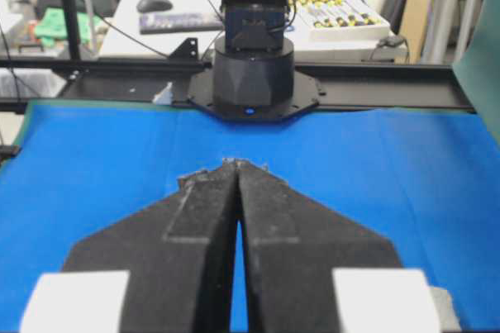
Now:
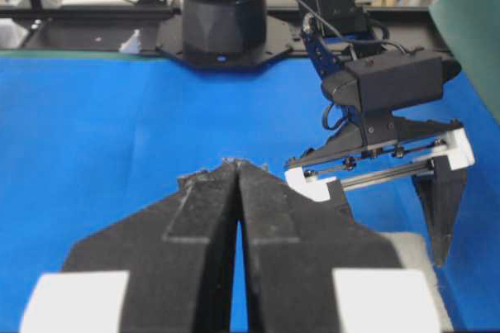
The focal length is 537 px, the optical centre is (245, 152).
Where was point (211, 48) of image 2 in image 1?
[239, 100]
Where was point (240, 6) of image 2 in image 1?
[268, 61]
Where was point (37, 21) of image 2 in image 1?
[75, 72]
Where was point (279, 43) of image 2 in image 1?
[306, 97]
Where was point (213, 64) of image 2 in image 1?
[242, 115]
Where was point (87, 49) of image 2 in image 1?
[121, 100]
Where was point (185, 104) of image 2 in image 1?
[214, 154]
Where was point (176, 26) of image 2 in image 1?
[207, 79]
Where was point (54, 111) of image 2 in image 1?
[89, 157]
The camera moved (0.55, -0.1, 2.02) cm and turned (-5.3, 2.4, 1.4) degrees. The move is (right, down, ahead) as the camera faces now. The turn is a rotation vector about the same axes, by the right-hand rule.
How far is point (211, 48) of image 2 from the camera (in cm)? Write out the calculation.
Same point in image 1: (239, 100)
Lens distortion: small
Without the rotation = (239, 100) rotated by (5.3, -2.4, -1.4) degrees = (214, 50)
Shift in x = 214 − 211 = 3 px, too small to triangulate
Estimated depth ≈ 75.7 cm
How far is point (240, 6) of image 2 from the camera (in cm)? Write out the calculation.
Same point in image 1: (268, 61)
Lens distortion: small
Without the rotation = (268, 61) rotated by (5.3, -2.4, -1.4) degrees = (243, 9)
Shift in x = 243 − 240 = 3 px, too small to triangulate
Estimated depth ≈ 72.3 cm
